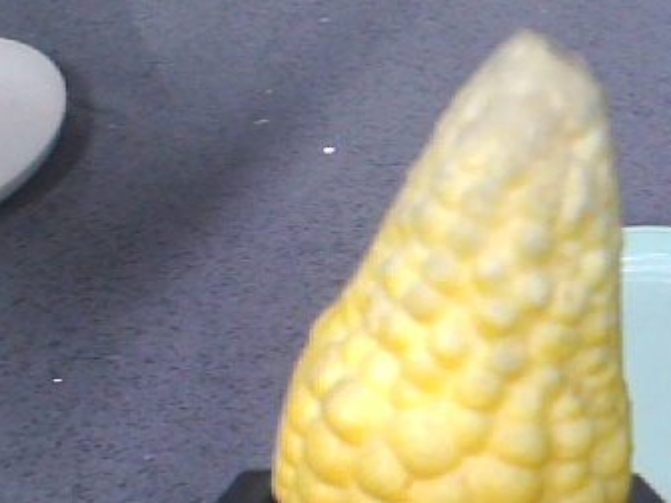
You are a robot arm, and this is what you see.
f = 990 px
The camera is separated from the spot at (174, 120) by 71.7 cm.
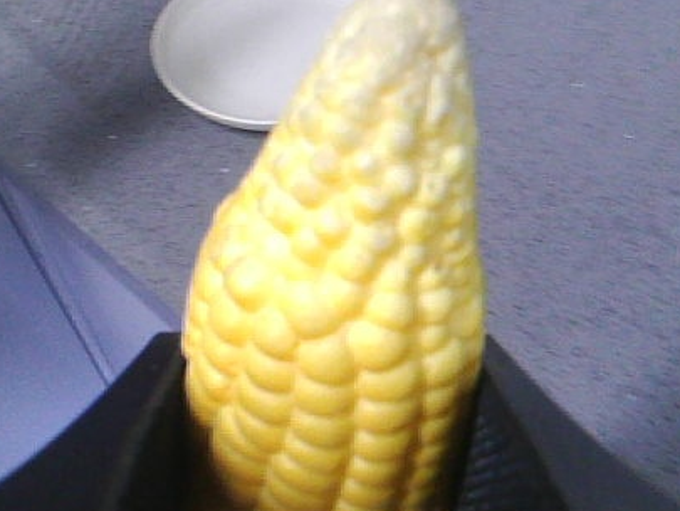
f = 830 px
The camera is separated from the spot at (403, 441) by 10.1 cm.
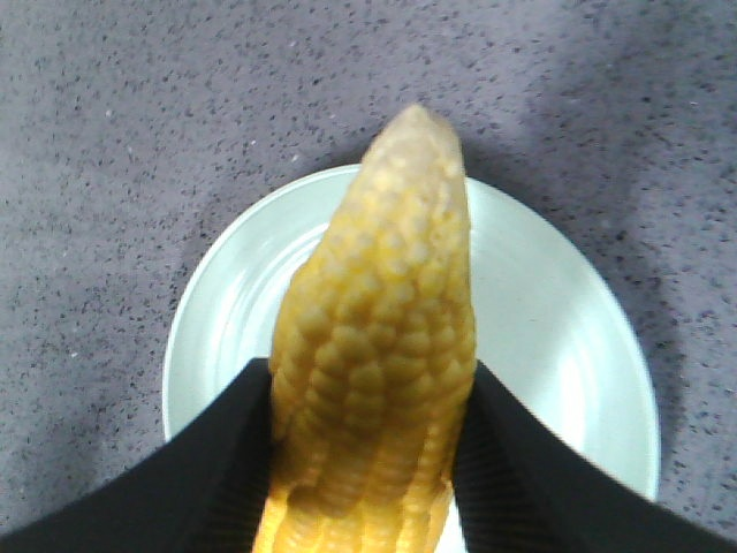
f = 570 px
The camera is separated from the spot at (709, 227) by 20.6 cm.
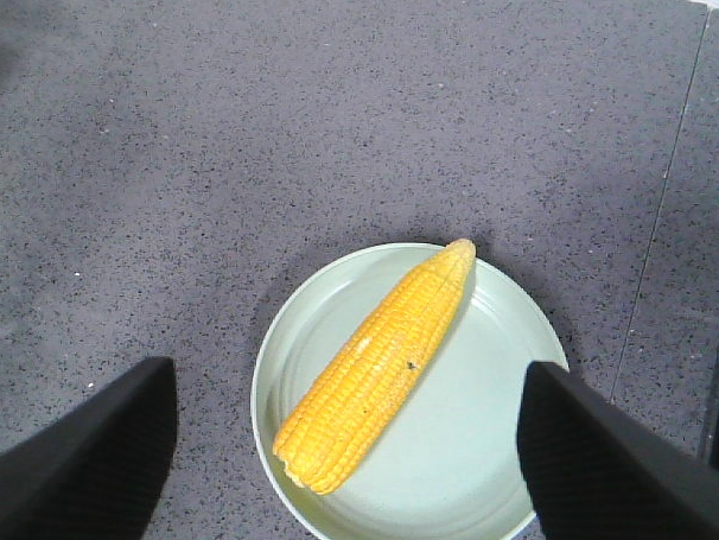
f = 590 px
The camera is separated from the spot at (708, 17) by 47.5 cm.
